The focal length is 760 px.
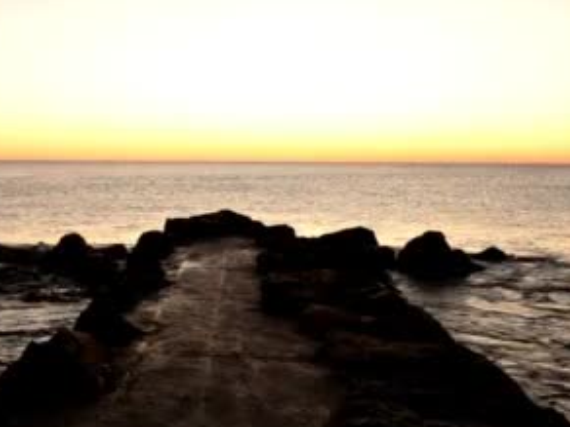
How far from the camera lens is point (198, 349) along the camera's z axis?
1275 centimetres

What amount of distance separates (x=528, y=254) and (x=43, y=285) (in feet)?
86.3

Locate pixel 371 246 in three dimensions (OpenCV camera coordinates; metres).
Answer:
(3.33, 1.27, 30.24)

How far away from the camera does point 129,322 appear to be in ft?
46.3

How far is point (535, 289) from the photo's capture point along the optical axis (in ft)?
97.4

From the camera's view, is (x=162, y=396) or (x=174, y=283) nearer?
(x=162, y=396)

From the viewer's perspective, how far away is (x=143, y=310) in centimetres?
1586

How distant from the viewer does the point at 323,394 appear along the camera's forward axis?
1057cm

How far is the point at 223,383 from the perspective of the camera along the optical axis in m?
10.9

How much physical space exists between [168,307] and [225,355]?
424cm

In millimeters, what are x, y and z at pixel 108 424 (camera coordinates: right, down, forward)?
(-2112, 2505, 9099)

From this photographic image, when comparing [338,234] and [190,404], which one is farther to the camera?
[338,234]

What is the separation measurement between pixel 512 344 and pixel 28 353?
13.6 meters

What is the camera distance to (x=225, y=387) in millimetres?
10694

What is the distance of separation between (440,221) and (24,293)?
47.0m

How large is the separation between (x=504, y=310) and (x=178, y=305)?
12.7 metres

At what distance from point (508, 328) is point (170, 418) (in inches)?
595

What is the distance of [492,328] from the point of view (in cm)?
2227

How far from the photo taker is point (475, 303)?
2658 cm

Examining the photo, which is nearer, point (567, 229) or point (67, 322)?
point (67, 322)

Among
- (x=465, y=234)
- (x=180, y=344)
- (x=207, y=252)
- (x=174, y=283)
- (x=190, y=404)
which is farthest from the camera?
(x=465, y=234)

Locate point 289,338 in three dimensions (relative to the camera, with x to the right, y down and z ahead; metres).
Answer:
(0.07, 2.23, 13.90)

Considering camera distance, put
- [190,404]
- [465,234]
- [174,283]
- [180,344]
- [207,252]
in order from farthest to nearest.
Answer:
[465,234], [207,252], [174,283], [180,344], [190,404]
